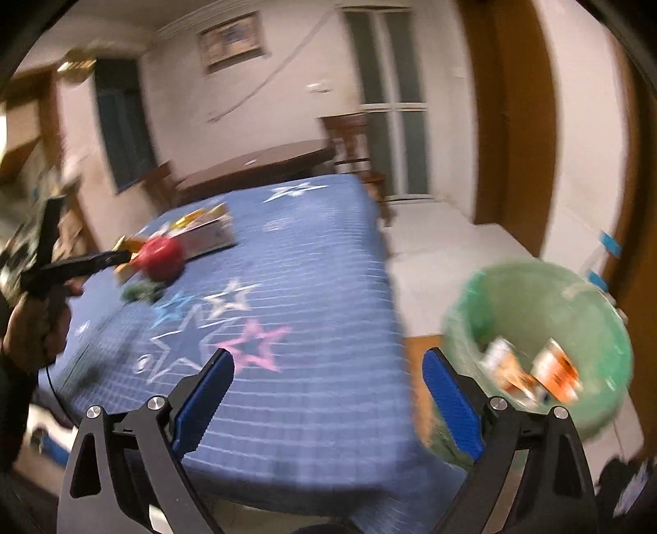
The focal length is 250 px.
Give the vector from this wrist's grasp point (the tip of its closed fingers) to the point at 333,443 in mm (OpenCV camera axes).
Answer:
(1, 68, 7)

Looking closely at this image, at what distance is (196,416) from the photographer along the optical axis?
67mm

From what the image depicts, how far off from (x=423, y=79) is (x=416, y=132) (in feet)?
1.925

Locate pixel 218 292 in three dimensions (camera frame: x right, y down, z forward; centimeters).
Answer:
(-14.1, 1.6, 29.7)

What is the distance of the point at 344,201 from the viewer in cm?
49.5

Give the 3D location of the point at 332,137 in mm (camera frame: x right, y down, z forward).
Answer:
(27, -1294, 2037)

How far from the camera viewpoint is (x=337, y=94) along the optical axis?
1853mm

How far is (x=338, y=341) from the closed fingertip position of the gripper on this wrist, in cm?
7.7

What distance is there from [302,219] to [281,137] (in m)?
2.082

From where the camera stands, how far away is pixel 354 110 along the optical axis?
76.68 inches

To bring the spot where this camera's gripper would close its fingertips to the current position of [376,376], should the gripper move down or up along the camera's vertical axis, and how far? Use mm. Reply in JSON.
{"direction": "down", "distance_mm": 34}

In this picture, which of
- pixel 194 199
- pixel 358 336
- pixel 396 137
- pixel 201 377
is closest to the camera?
pixel 201 377

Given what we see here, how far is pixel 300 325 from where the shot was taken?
22.8 cm

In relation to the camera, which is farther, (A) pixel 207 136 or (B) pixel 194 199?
(A) pixel 207 136

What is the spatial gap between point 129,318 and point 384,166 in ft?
8.308

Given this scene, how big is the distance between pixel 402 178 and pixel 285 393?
2632mm

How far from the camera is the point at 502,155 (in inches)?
60.63

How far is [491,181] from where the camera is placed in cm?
170.3

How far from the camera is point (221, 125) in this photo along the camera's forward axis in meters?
1.959

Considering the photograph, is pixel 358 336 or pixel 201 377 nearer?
pixel 201 377

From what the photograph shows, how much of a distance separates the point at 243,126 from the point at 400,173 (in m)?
1.642

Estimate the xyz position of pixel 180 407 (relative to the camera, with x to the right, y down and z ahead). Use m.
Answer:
(-0.048, 0.041, 0.063)

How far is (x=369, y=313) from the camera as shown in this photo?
226 millimetres

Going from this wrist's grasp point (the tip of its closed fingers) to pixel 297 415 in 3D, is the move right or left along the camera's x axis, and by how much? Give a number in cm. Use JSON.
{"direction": "left", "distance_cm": 2.3}

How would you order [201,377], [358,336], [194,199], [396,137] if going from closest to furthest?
[201,377], [358,336], [194,199], [396,137]

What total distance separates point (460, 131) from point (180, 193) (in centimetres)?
227.3

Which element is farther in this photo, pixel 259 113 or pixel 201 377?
pixel 259 113
